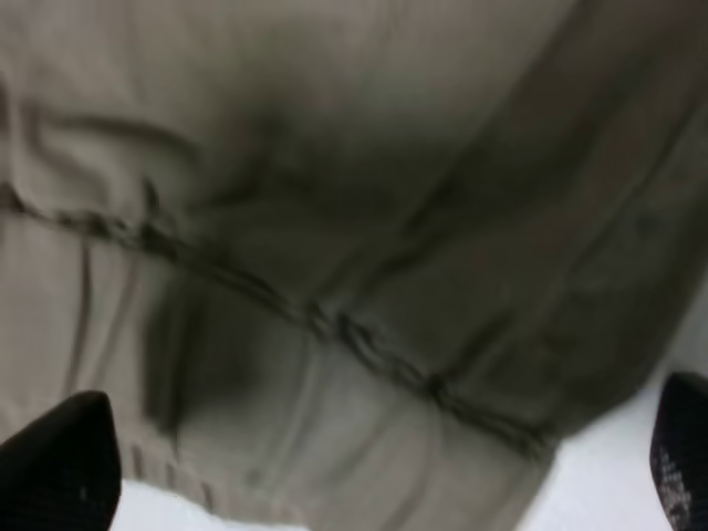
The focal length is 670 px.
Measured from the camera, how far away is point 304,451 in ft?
0.409

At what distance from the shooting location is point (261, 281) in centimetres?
12.1

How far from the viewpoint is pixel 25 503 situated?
82mm

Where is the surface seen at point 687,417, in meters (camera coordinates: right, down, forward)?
(0.048, 0.023, 0.098)

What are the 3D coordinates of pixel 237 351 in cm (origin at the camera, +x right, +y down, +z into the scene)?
(-2.1, 1.6, 12.4)

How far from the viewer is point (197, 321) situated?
12.5 centimetres

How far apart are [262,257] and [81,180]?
1.50 inches

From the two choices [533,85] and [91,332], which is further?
[91,332]

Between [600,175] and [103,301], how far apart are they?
9.2 cm

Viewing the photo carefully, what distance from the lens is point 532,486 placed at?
0.116m

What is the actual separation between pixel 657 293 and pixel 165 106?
0.088m

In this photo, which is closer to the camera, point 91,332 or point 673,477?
point 673,477

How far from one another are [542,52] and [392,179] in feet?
0.098

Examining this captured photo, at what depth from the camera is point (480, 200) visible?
0.354ft

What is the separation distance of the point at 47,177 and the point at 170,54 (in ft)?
0.113

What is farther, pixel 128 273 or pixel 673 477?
pixel 128 273

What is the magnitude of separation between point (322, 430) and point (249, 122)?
5.6 centimetres

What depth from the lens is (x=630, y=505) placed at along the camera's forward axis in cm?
11.8

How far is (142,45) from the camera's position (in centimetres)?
11.8

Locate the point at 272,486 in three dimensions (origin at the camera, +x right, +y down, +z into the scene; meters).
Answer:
(-0.015, 0.043, 0.129)

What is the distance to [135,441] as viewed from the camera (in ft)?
0.439
